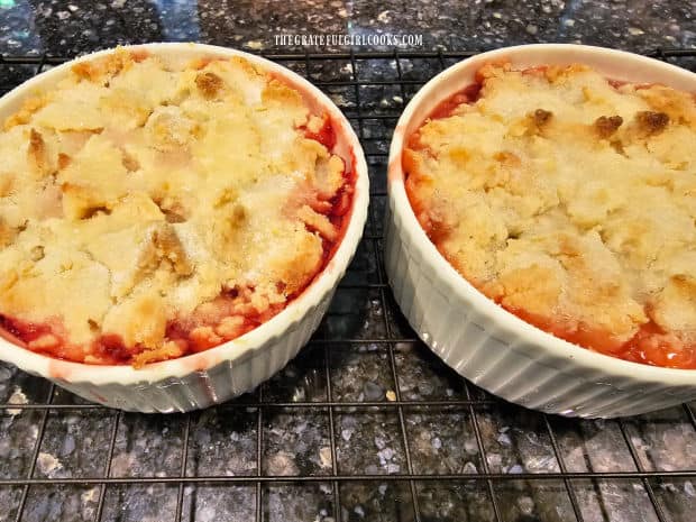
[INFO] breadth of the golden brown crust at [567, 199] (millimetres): 105
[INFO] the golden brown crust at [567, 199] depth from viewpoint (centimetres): 32
